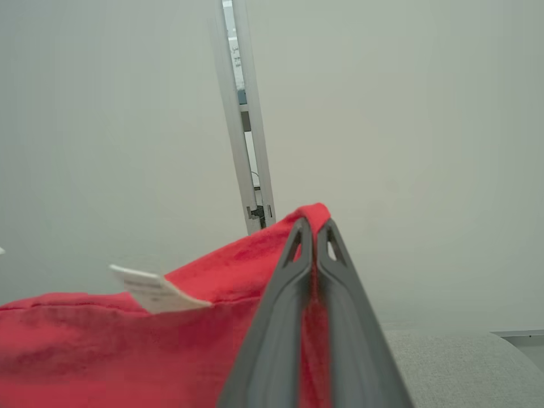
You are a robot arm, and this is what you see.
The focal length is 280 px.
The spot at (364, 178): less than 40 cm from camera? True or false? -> False
